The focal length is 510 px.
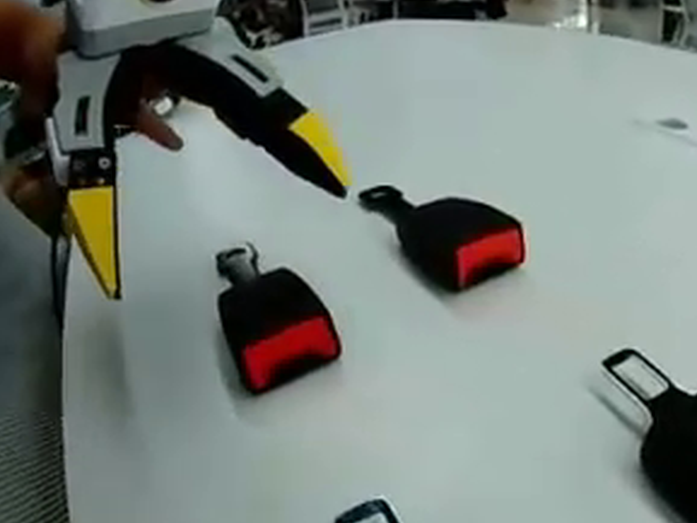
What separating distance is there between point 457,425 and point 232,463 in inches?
4.00

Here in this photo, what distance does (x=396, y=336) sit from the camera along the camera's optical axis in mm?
265

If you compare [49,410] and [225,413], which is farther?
[49,410]

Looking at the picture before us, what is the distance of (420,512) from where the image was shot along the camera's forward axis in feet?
0.57

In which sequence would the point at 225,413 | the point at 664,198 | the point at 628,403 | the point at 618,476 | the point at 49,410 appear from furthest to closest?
the point at 664,198 → the point at 49,410 → the point at 225,413 → the point at 628,403 → the point at 618,476

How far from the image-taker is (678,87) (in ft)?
2.19

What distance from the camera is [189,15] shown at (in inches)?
9.31

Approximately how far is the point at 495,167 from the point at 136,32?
1.051 ft

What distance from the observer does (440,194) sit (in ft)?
1.33

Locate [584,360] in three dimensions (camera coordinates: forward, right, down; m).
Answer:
(0.223, 0.113, 0.045)

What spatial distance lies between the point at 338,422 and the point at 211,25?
0.22m

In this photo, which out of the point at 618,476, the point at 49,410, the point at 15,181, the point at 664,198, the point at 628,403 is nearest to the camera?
the point at 618,476

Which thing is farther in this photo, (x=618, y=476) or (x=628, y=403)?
(x=628, y=403)

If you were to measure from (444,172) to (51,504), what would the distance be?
0.39 meters

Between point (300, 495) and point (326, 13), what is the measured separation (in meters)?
4.15

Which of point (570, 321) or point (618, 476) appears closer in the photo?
point (618, 476)

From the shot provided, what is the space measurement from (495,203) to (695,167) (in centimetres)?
22.5

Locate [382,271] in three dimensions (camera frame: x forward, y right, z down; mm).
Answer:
(321, 21, 6)

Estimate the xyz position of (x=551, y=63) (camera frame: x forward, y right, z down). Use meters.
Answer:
(0.816, 0.341, -0.369)

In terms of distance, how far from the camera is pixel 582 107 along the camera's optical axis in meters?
0.58

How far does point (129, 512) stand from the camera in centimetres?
19.8

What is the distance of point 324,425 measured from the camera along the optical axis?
0.725 ft

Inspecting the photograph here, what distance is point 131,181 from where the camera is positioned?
0.64 meters
